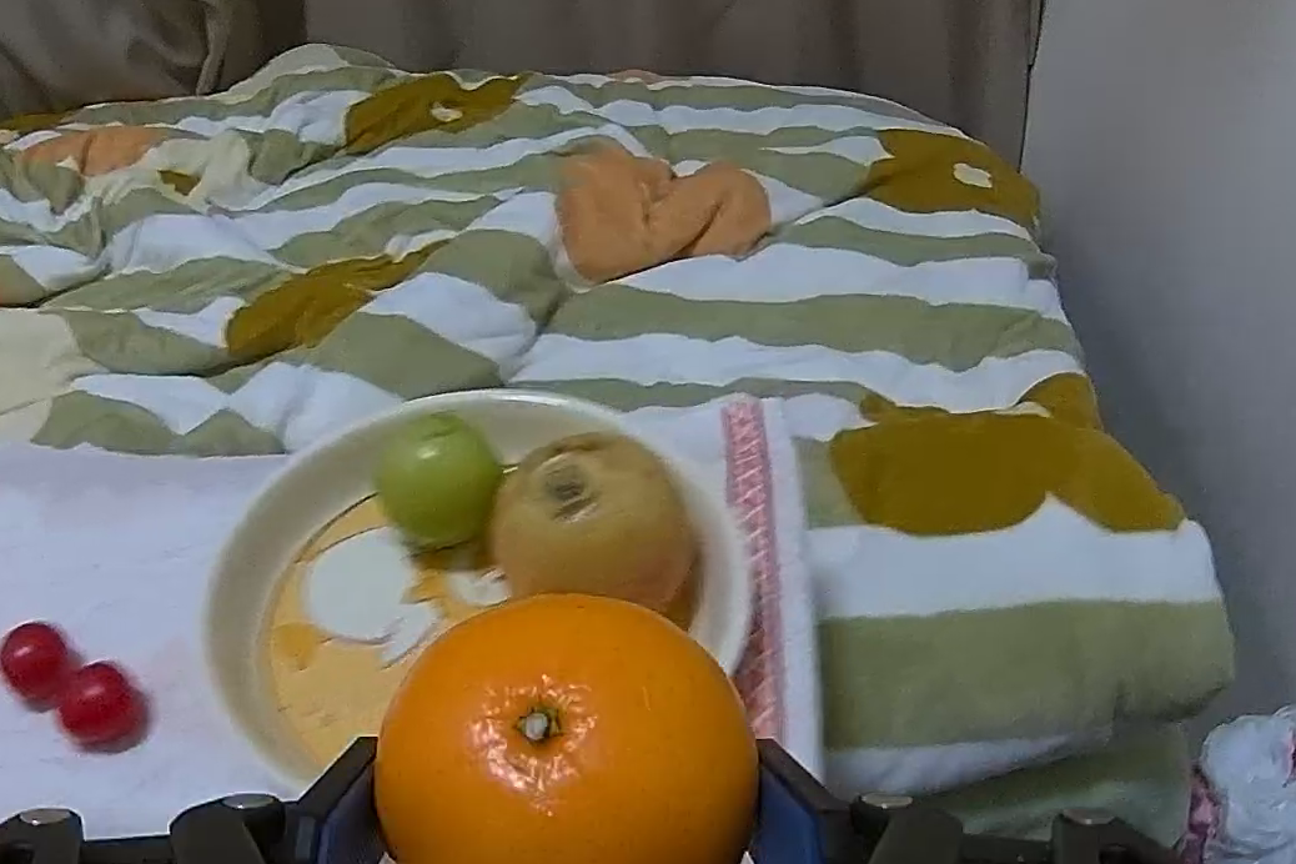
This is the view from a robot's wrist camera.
Q: Work out how far the green fruit at pixel [438, 475] is from the larger orange at pixel [563, 768]. (Unit: cm)
A: 24.6 centimetres
Q: In this image, is the green fruit at pixel [438, 475] narrower than 10 centimetres?
A: Yes
Q: Depth to the green fruit at pixel [438, 475], please. (Unit: cm)
A: 34.5 centimetres
